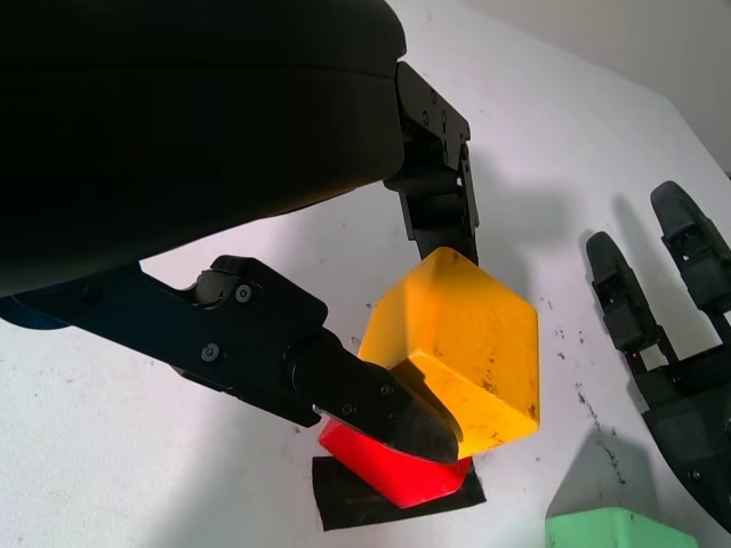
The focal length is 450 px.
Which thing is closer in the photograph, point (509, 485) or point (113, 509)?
point (113, 509)

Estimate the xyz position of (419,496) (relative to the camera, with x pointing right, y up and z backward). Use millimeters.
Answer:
(23, -94, -186)

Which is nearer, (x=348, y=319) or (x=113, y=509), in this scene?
(x=113, y=509)

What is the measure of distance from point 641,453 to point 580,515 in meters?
0.117

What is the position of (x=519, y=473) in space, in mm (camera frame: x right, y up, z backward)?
(84, -110, -242)

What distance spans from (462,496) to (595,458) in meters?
0.108

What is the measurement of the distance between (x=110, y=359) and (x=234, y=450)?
6.4 cm

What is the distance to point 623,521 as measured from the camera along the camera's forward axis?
0.194 m

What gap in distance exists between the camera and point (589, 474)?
0.265 metres

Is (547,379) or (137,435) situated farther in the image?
(547,379)

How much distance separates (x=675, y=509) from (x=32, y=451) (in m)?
0.351

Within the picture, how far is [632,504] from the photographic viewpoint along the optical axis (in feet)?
0.880

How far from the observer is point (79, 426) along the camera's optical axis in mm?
168

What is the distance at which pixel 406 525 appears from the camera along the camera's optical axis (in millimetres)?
201

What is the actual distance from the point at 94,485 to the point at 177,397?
0.041 meters

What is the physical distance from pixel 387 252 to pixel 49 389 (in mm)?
189

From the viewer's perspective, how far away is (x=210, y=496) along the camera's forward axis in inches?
6.89

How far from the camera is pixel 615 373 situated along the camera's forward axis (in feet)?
1.059

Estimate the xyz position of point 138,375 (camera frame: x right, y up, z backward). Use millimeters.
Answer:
(-94, -44, -186)

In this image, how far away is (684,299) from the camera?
0.428m

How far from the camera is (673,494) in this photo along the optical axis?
28.9 centimetres
